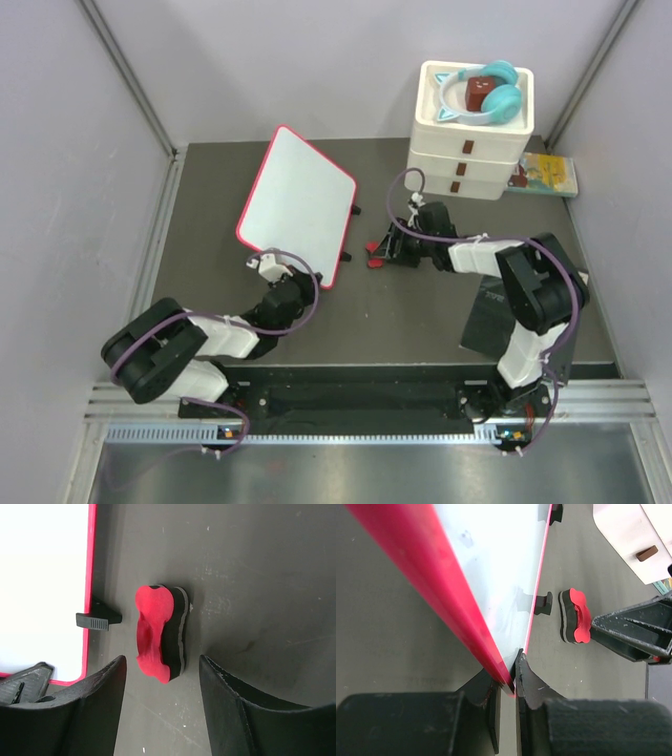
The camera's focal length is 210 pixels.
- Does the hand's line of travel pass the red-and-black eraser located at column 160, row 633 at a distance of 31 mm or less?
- yes
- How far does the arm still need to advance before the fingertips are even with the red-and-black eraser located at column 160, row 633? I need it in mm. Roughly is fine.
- Looks like 13 mm.
